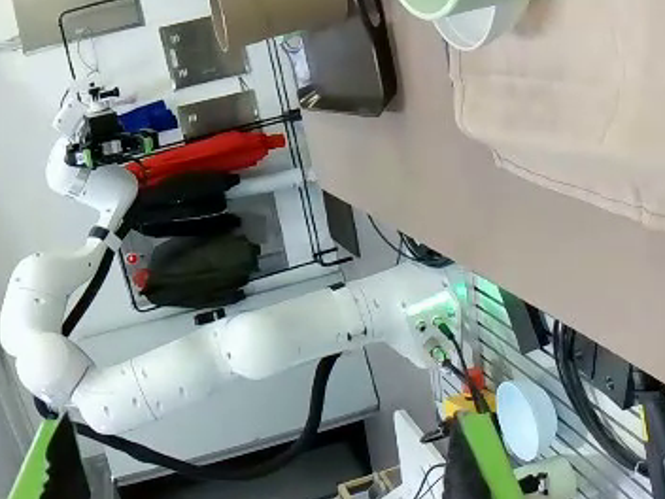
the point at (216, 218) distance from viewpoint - 14.6 feet.
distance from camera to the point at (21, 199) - 13.3 feet.
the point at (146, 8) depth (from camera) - 13.2 feet.
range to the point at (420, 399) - 12.6 feet.
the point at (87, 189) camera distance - 3.8 feet.
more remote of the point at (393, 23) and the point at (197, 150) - The point at (197, 150).
